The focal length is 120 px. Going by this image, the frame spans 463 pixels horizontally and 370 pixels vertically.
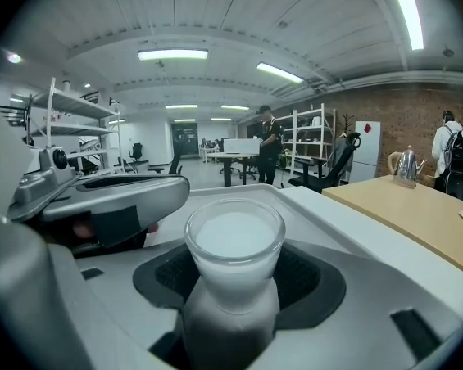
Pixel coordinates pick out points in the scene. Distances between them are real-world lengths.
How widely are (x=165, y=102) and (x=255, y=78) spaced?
11.999 feet

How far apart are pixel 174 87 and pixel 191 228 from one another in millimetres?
4548

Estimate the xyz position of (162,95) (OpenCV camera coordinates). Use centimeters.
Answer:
(-245.0, -306.0, 339.2)

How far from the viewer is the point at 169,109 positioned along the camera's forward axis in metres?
5.011

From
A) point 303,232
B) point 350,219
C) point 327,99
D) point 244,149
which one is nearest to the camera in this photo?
point 303,232

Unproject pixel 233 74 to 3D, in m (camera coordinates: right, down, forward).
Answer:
(0.010, -2.884, 2.546)

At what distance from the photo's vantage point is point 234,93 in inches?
148.18

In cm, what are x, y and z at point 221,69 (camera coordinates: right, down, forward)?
(-29.7, -281.6, 235.0)

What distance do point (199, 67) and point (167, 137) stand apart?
13.703ft

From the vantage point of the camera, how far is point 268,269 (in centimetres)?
8.3

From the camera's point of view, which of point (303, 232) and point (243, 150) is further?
point (243, 150)

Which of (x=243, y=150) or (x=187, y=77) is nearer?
(x=243, y=150)

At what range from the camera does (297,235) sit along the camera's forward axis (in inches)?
6.37

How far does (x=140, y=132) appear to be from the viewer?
16.502 ft

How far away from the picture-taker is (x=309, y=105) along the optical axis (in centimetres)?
296.6

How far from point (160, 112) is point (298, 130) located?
5.942 m

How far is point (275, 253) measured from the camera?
0.081 m

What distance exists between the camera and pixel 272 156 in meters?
2.030

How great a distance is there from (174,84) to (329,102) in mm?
4269

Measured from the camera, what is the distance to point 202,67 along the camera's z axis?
2190mm

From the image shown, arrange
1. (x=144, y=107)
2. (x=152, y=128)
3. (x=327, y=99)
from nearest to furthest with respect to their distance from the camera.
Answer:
(x=327, y=99)
(x=144, y=107)
(x=152, y=128)

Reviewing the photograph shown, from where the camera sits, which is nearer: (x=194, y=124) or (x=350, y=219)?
(x=350, y=219)

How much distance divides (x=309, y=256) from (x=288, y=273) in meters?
0.023
